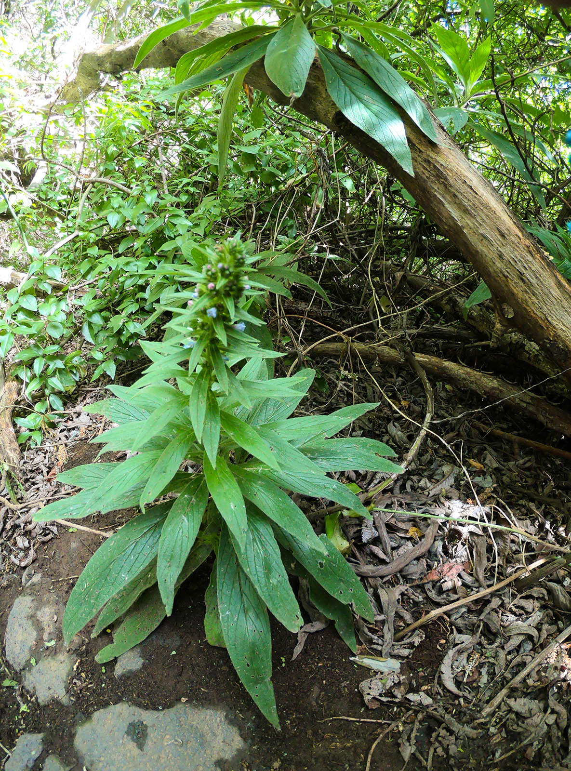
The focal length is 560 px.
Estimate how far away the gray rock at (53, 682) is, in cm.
64.3
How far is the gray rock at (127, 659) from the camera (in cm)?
63.8
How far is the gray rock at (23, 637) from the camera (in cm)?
68.9
